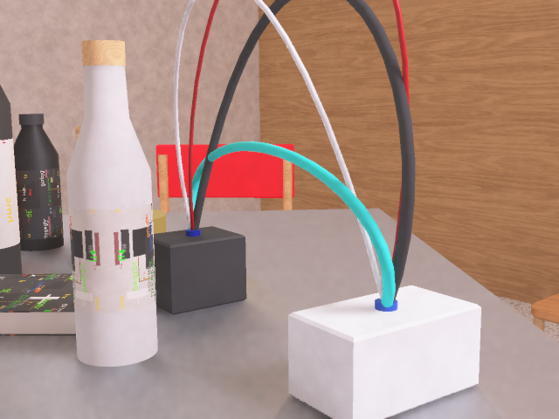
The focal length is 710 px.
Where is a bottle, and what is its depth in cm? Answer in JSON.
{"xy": [37, 187], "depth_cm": 88.1}
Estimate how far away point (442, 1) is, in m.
3.551
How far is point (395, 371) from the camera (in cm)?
42.1
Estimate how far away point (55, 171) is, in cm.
89.7
